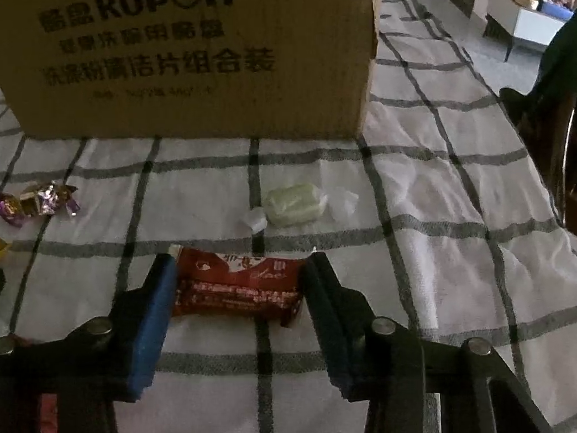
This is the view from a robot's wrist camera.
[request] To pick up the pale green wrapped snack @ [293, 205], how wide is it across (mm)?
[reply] 18 millimeters
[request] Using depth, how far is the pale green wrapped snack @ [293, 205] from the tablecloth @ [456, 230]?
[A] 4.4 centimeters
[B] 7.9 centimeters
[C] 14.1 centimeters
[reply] [B]
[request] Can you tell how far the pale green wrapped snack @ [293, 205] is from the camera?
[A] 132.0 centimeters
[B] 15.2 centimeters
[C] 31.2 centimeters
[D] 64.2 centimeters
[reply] [B]
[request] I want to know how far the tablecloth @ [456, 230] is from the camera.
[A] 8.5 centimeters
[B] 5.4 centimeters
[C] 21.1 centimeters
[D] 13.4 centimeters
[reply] [D]
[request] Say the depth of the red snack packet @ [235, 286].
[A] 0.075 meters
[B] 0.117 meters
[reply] [B]
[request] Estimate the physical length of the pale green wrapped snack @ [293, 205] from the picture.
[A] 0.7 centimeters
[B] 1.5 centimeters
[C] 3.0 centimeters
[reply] [C]
